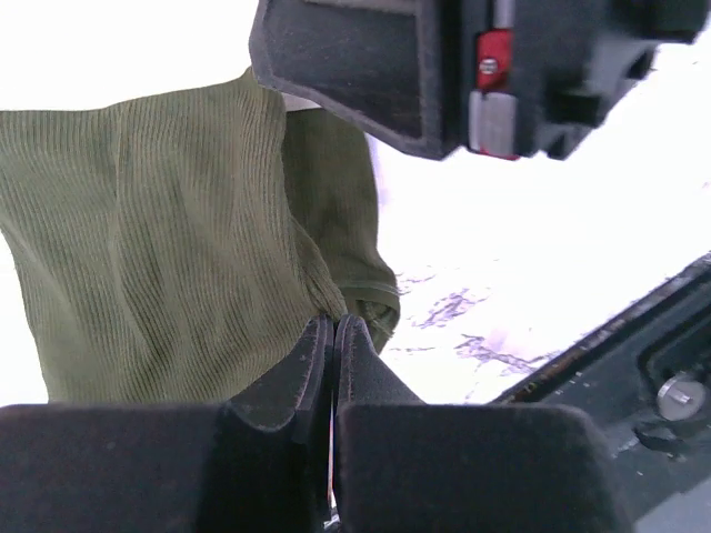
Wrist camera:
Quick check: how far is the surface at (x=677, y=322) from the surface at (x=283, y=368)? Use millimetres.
257 mm
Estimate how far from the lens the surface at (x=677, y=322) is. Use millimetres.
253 mm
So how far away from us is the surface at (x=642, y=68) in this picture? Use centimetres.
7.0 cm
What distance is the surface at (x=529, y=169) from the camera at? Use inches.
8.3 in
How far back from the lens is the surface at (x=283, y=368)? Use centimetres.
9.5 cm
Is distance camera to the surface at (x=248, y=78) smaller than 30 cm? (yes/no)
yes
